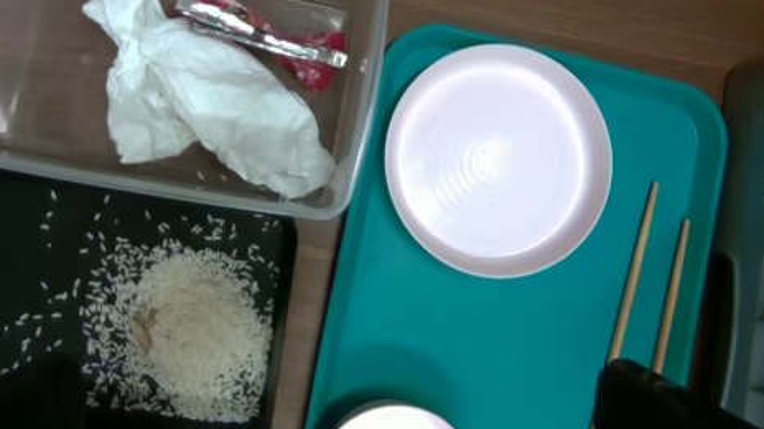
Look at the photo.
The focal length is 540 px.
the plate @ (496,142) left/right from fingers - right 126 mm
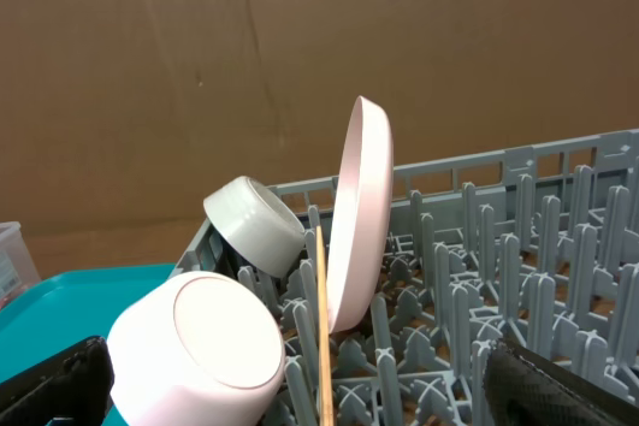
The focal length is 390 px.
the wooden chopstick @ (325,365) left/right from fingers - right 19 mm
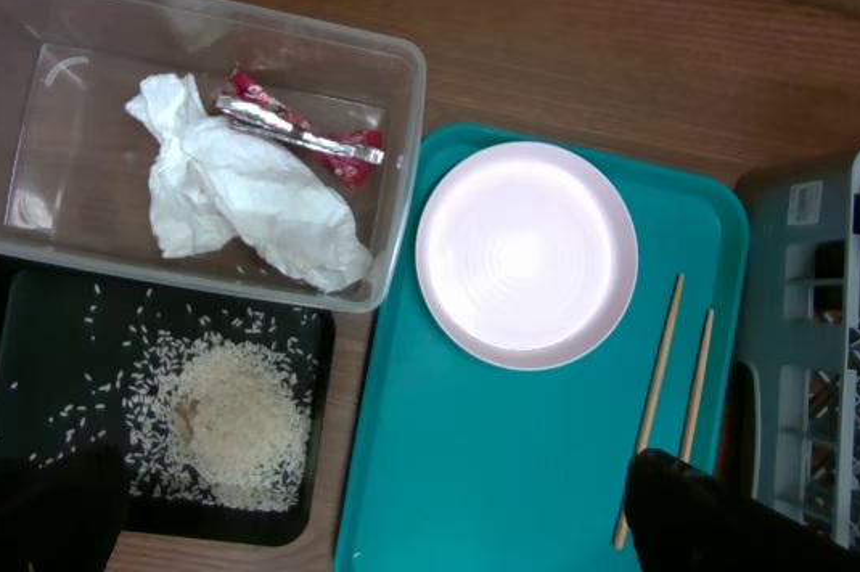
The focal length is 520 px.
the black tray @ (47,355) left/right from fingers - left 263 mm
